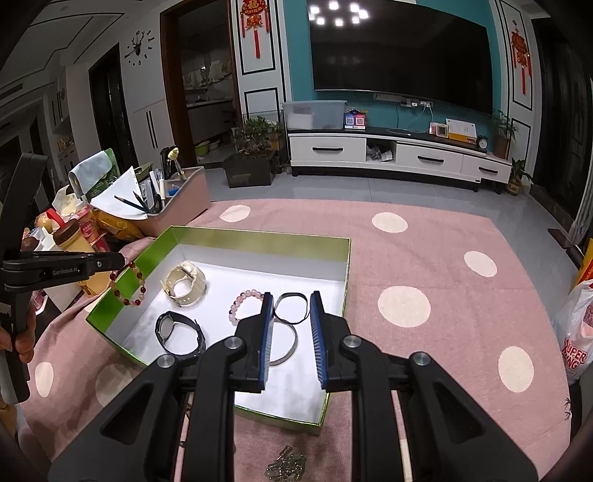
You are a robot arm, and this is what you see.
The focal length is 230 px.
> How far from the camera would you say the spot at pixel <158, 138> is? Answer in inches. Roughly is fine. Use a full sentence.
The spot at pixel <158, 138> is at a depth of 88 inches.
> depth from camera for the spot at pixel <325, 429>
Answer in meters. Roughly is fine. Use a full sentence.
In camera coordinates, the spot at pixel <325, 429> has a depth of 0.16 meters.
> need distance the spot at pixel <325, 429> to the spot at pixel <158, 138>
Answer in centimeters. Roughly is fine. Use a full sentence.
The actual distance between the spot at pixel <325, 429> and the spot at pixel <158, 138> is close to 303 centimeters.
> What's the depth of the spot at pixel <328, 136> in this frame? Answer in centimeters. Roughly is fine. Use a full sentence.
In camera coordinates, the spot at pixel <328, 136> has a depth of 161 centimeters.
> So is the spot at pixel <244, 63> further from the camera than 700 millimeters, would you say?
yes
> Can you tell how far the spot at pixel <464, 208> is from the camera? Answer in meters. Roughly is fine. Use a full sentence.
Relative to the camera, the spot at pixel <464, 208> sits at a depth of 1.31 meters.
